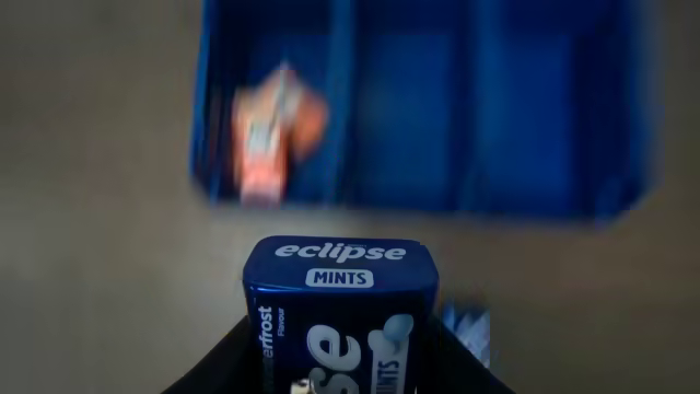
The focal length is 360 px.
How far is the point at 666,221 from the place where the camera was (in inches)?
11.49

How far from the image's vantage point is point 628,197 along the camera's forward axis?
0.248 meters

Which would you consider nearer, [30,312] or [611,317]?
[611,317]

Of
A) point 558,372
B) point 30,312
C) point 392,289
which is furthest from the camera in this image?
point 30,312

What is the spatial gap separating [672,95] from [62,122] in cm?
53.8

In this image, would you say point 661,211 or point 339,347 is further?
point 661,211

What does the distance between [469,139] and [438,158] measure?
0.095ft

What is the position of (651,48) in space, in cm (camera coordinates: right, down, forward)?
(26.1, -13.1, 30.7)

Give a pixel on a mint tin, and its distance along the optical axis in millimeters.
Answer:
(341, 296), 60 millimeters

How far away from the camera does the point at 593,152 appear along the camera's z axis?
0.277m

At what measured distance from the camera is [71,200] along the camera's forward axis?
319 millimetres

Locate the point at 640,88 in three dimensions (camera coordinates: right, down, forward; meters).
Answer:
(0.198, -0.076, 0.241)

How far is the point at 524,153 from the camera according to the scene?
299mm

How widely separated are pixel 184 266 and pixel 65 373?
13.6 cm

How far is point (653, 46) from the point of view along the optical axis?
30.7 cm

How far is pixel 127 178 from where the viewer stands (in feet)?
1.047

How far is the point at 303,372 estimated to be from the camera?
0.206ft

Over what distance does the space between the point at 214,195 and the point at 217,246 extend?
0.210ft
